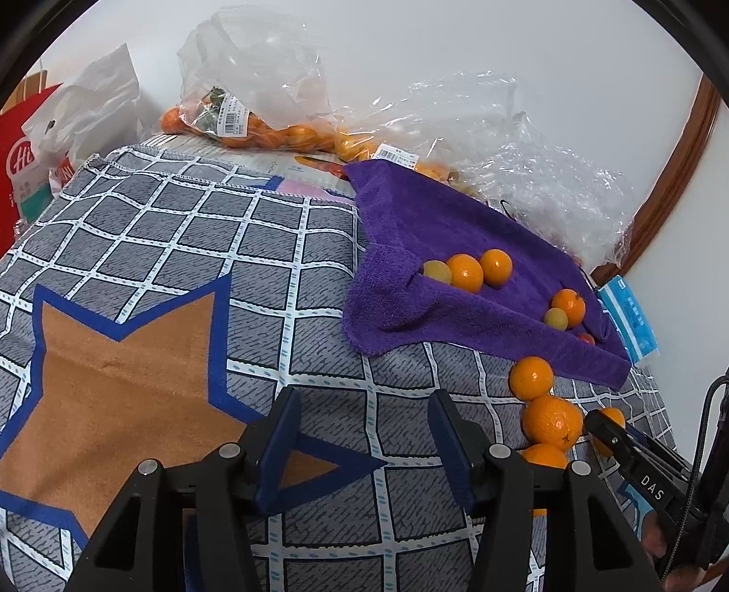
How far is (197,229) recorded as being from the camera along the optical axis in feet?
0.56

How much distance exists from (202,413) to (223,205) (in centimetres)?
15.9

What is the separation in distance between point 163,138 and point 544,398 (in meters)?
0.45

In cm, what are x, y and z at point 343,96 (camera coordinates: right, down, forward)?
(-3.1, -29.6, 35.6)

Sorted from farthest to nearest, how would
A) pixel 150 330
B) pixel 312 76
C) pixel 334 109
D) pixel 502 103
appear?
pixel 334 109 → pixel 502 103 → pixel 312 76 → pixel 150 330

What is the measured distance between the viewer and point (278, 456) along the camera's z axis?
7.6 cm

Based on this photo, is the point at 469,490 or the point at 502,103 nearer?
the point at 469,490

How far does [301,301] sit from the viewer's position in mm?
155

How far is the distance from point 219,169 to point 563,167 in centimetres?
42.8

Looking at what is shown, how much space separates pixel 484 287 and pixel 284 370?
0.19 m

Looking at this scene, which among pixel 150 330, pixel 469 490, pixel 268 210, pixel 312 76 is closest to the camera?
pixel 469 490

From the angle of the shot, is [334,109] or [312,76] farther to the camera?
[334,109]

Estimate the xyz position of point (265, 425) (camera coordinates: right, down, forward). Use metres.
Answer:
(-0.032, 0.041, 0.082)

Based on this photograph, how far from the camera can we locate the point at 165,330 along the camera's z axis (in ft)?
0.36

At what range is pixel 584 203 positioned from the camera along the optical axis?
32.3 centimetres

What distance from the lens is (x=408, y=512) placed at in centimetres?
9.3

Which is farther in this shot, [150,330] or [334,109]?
[334,109]

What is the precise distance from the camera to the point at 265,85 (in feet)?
0.69

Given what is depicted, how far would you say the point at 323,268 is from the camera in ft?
0.58

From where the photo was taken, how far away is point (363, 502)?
9.2 centimetres

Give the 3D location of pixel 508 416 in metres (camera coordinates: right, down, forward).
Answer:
(0.090, 0.073, 0.153)

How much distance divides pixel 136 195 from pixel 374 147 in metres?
0.29

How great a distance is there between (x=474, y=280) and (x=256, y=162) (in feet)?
0.78
